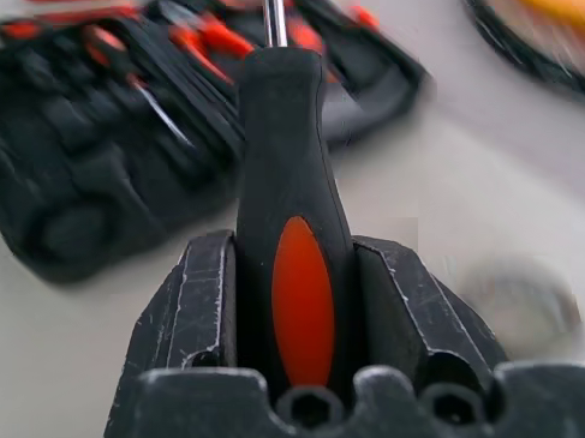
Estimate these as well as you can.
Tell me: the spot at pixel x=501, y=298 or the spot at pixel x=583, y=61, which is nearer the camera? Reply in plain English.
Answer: The nearer one is the spot at pixel x=501, y=298.
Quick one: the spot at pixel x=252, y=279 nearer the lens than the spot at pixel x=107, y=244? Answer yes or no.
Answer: yes
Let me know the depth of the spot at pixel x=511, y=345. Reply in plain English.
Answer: Looks like 227 mm.
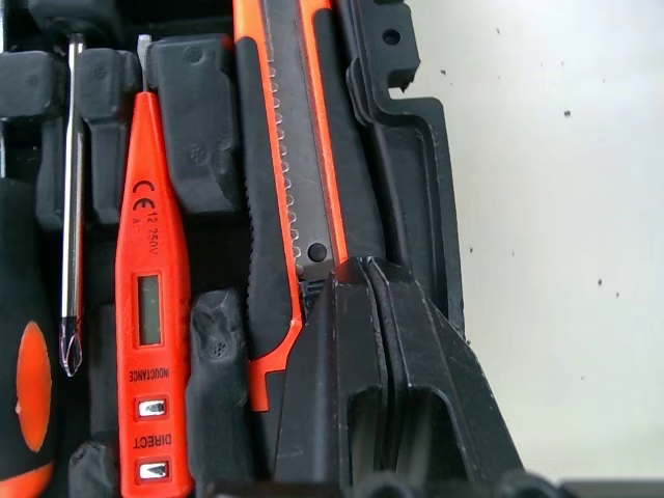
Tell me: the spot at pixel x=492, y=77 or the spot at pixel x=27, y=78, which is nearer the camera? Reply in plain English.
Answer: The nearer one is the spot at pixel x=27, y=78.
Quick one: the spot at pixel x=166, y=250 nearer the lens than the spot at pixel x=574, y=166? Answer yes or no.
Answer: yes
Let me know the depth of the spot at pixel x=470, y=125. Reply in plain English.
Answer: Looks like 135 mm.
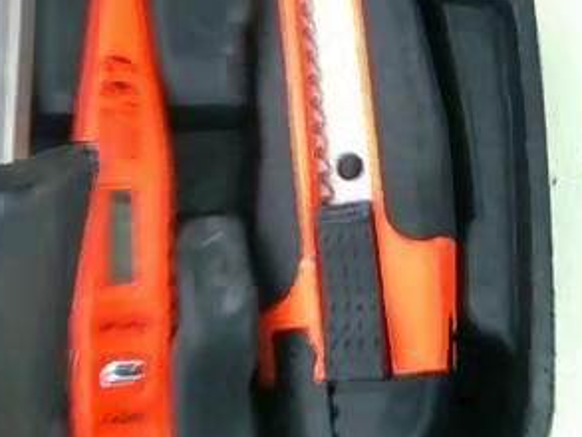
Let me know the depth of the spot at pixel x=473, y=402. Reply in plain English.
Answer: Looks like 145 mm.
